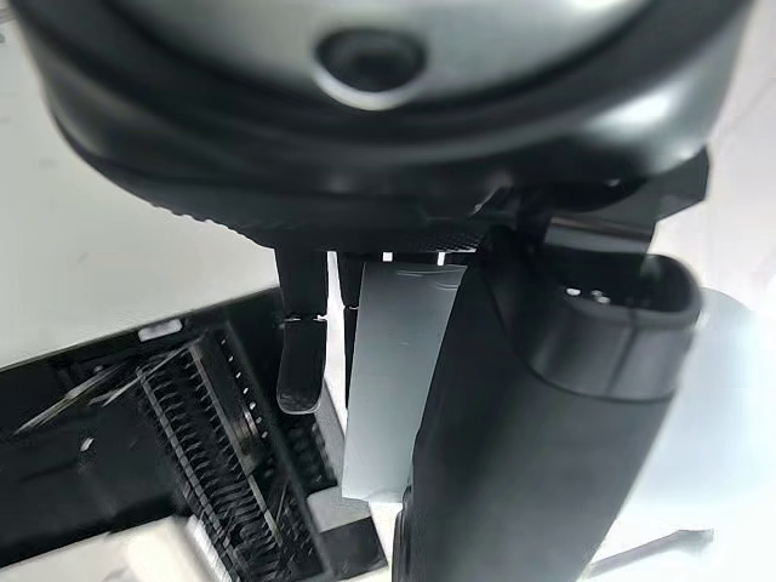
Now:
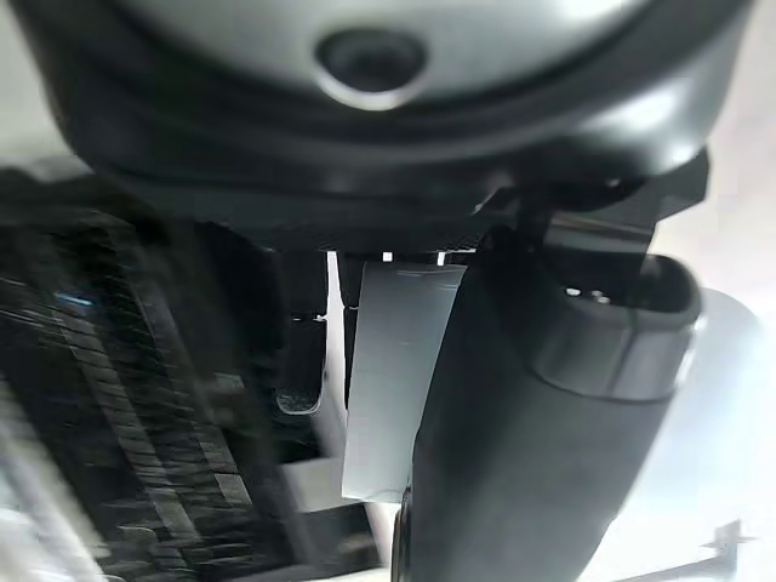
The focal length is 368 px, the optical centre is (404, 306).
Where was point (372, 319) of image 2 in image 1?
moved
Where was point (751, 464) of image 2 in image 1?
out of view
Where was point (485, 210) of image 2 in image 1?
on the gripper
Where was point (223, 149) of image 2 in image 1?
on the gripper
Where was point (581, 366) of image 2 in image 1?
on the gripper
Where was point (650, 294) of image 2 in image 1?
on the gripper
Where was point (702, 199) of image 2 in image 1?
on the gripper
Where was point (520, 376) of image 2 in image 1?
on the gripper
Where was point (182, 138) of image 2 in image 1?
on the gripper
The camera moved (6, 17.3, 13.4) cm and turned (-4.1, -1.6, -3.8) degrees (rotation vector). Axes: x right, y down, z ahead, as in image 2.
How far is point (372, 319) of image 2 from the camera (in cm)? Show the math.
In image 1: it moved, so can't triangulate
Estimated depth ≈ 11.0 cm
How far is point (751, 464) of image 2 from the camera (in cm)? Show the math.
In image 1: out of view, so can't triangulate
Estimated depth ≈ 9.2 cm
